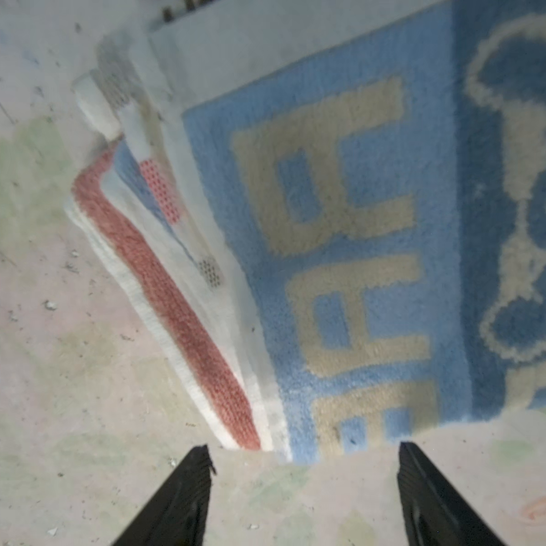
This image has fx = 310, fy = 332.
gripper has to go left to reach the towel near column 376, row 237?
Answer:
Nope.
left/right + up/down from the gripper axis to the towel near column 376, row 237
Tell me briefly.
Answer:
Shift 2.5 centimeters to the right and 5.6 centimeters up.
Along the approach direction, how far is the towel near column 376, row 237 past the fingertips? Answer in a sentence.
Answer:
The forward distance from the fingertips along the approach axis to the towel near column 376, row 237 is 3.2 centimeters.
